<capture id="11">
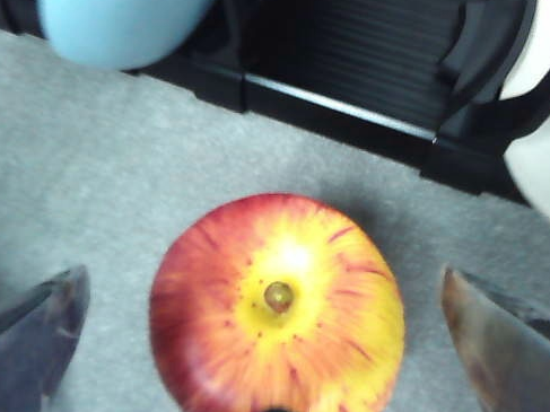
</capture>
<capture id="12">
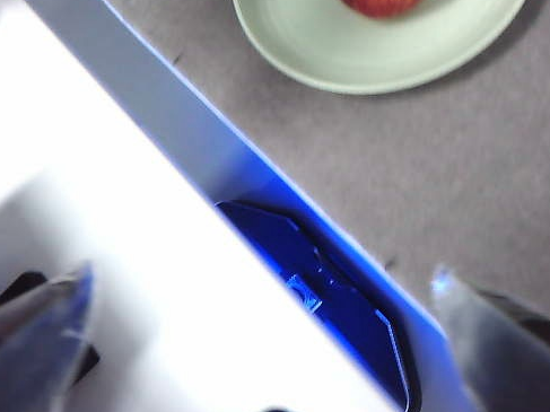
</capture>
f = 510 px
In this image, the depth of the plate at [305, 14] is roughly thirty-six centimetres.
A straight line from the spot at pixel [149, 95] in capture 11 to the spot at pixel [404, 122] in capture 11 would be eleven centimetres long.
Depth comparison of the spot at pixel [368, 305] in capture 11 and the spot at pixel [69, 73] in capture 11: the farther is the spot at pixel [69, 73] in capture 11.
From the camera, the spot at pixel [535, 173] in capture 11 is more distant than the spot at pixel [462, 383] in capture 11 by five centimetres.
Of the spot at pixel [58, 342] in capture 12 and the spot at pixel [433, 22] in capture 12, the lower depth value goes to the spot at pixel [58, 342] in capture 12.
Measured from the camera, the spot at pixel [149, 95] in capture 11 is twenty-three centimetres away.
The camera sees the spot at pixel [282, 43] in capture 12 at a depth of thirty-six centimetres.
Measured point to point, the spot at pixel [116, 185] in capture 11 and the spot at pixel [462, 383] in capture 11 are fifteen centimetres apart.
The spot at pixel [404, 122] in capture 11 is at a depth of nineteen centimetres.
